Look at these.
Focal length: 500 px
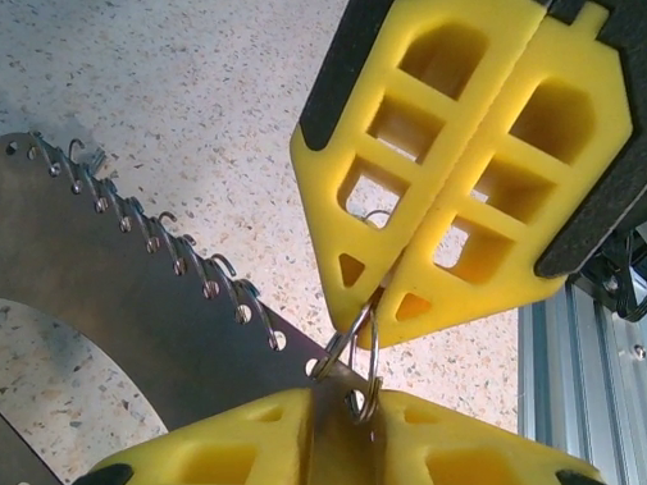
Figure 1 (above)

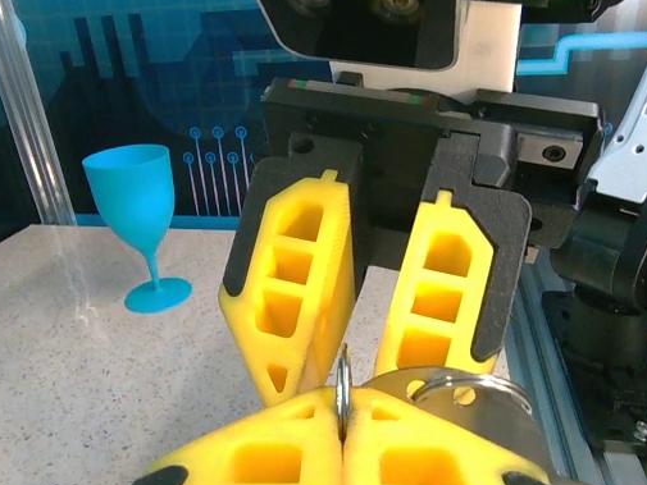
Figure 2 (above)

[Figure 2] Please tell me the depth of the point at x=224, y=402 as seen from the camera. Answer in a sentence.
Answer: The point at x=224, y=402 sits 41.5 centimeters from the camera.
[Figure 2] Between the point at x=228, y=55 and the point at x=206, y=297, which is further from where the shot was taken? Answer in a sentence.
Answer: Of the point at x=206, y=297 and the point at x=228, y=55, the more distant from the viewpoint is the point at x=228, y=55.
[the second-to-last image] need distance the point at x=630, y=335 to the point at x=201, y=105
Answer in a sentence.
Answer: As the crow flies, the point at x=630, y=335 to the point at x=201, y=105 is 33.7 centimeters.
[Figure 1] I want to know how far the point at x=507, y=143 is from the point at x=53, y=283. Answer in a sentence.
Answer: Between the point at x=507, y=143 and the point at x=53, y=283, the distance is 11.2 centimeters.
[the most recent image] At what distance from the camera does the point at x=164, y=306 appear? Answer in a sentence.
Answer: The depth at the point at x=164, y=306 is 55.4 centimeters.
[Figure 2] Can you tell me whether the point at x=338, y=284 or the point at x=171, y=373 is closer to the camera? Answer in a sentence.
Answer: Measured from the camera, the closer of the point at x=338, y=284 and the point at x=171, y=373 is the point at x=338, y=284.
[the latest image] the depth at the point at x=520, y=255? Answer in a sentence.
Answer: The z-distance from the camera to the point at x=520, y=255 is 11.2 centimeters.
